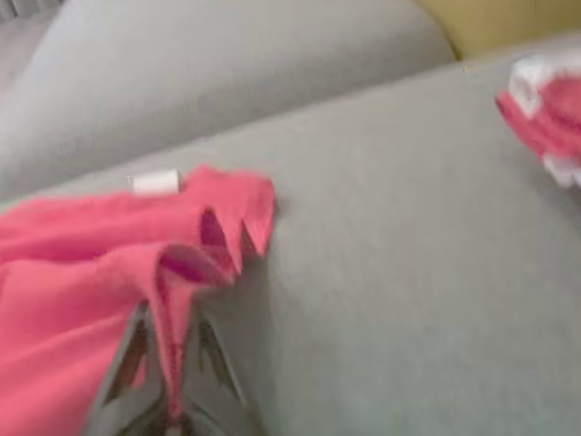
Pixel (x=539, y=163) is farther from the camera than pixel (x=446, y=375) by 4 inches.
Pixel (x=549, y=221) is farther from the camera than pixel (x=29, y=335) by 2 inches.
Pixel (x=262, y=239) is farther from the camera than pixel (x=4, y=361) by 3 inches.
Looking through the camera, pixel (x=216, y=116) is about 24 inches away.
